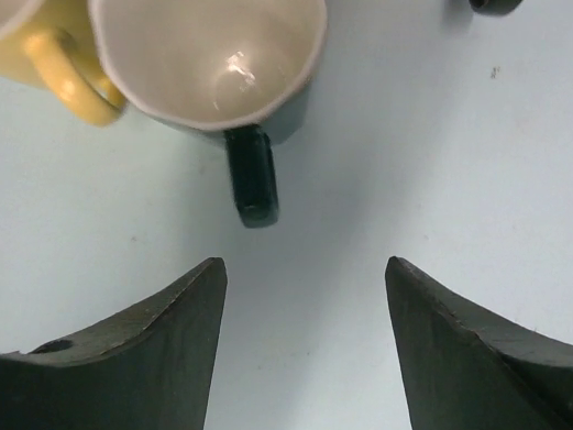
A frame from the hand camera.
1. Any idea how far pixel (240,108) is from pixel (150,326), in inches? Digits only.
7.2
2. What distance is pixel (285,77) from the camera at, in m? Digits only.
0.240
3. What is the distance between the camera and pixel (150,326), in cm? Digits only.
8.8
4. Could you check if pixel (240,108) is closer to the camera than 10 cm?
nope
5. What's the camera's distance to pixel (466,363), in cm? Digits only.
7.5
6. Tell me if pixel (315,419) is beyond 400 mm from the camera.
nope
